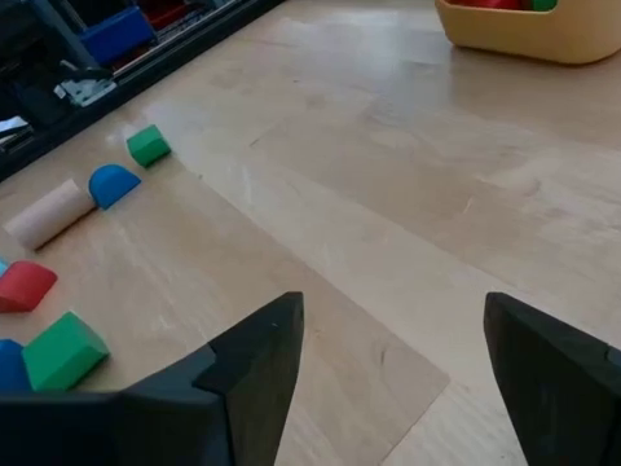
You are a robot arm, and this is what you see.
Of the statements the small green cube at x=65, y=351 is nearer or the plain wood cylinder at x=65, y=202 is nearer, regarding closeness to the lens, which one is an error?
the plain wood cylinder is nearer
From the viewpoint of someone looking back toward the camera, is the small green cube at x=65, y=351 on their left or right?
right
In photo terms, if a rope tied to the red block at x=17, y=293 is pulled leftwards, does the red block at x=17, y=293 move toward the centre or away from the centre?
away from the centre
